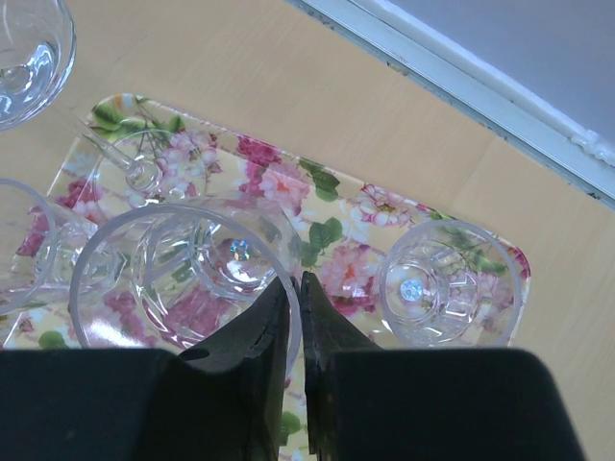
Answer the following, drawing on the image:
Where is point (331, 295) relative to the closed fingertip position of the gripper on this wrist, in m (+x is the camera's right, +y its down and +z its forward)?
(0.012, 0.000, -0.033)

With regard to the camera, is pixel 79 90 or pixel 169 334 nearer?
pixel 169 334

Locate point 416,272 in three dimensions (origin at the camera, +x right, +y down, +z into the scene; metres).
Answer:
(0.067, 0.025, 0.238)

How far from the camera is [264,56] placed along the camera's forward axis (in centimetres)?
26.6

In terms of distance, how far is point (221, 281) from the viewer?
0.746 feet

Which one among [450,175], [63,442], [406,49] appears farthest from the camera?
[406,49]

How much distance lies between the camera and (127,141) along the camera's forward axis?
0.827 ft

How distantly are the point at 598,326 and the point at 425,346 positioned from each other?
113 mm

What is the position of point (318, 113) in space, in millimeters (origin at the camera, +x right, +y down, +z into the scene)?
(6, -82, 260)

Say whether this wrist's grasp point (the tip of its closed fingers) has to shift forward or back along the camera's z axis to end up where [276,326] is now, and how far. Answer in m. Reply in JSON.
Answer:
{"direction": "back", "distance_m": 0.051}

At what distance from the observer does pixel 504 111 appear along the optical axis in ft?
0.898

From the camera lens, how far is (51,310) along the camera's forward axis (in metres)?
0.235

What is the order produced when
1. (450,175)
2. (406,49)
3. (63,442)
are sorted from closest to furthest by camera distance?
(63,442), (450,175), (406,49)

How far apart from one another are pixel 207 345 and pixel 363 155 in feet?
0.652

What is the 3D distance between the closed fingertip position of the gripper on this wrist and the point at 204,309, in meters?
0.103

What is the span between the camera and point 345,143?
0.256m

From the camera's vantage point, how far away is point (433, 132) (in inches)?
10.16

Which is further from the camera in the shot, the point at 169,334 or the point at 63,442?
the point at 169,334

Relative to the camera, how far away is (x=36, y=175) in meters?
0.252

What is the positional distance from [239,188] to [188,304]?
3.13 inches

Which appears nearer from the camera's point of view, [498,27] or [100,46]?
[498,27]

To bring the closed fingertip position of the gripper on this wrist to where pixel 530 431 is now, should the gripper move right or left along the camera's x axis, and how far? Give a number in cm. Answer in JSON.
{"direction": "right", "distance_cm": 2.2}

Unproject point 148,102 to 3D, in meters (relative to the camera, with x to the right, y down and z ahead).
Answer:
(-0.105, -0.086, 0.246)

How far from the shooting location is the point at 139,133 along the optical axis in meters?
0.253

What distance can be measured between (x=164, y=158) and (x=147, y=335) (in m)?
0.113

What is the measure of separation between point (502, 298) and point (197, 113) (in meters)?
0.232

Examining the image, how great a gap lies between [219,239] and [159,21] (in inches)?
6.72
